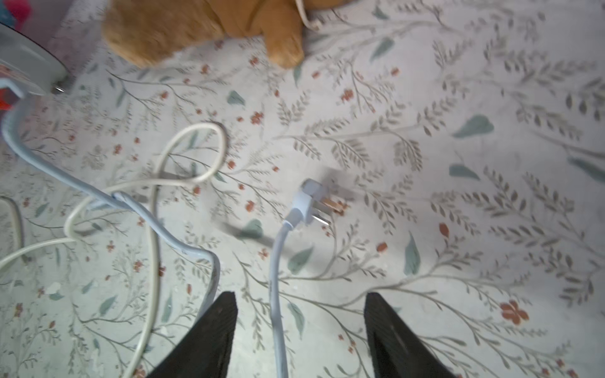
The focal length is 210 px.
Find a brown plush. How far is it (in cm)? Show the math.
Position in the image: (150, 29)
Edges: (102, 34), (301, 34)
Apparent size = 301 - 102 = 199 px
Physical size ≈ 20.1 cm
Distance = focal length · physical size / apparent size = 210 · 20.1 / 199 = 21.2 cm
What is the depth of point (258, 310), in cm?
20.3
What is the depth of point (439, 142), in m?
0.191
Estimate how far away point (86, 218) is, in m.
0.308
